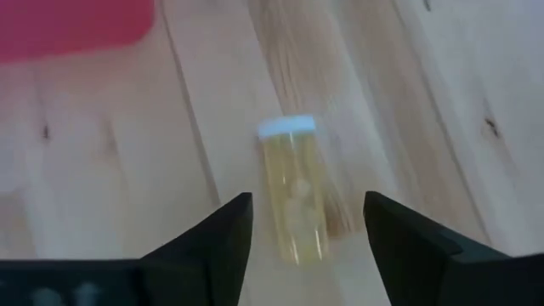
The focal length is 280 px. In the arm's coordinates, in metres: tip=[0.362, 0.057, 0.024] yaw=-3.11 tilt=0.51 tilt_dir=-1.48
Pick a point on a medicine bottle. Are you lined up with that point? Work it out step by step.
Medicine bottle: pixel (296, 200)
Going straight down, the gripper lands at: (295, 201)
Error right in the image ~ 0.000 m
Error up in the image ~ 0.001 m
Image right, in the arm's axes = (cos(yaw), sin(yaw)) = (cos(-3.11), sin(-3.11)) = (-1.000, -0.032)
Image up, in the arm's axes = (-sin(yaw), cos(yaw)) = (0.032, -1.000)
Move = error right * image right + error up * image up = 0.000 * (-1.000, -0.032) + 0.001 * (0.032, -1.000) = (0.000, -0.001) m
Target = tip + move = (0.362, 0.057) + (0.000, -0.001) = (0.362, 0.056) m
Distance to move = sqrt(0.000**2 + (-0.001)**2) = 0.001 m
Lined up (within 0.02 m)? 0.001 < 0.02, so yes
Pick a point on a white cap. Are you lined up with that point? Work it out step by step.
White cap: pixel (286, 127)
Going straight down, the gripper lands at: (295, 201)
Error right in the image ~ -0.004 m
Error up in the image ~ 0.037 m
Image right, in the arm's axes = (cos(yaw), sin(yaw)) = (cos(-3.11), sin(-3.11)) = (-1.000, -0.032)
Image up, in the arm's axes = (-sin(yaw), cos(yaw)) = (0.032, -1.000)
Move = error right * image right + error up * image up = -0.004 * (-1.000, -0.032) + 0.037 * (0.032, -1.000) = (0.005, -0.037) m
Target = tip + move = (0.362, 0.057) + (0.005, -0.037) = (0.367, 0.020) m
Distance to move = sqrt(0.005**2 + (-0.037)**2) = 0.037 m
Lined up (within 0.02 m)? 0.037 >= 0.02, so no
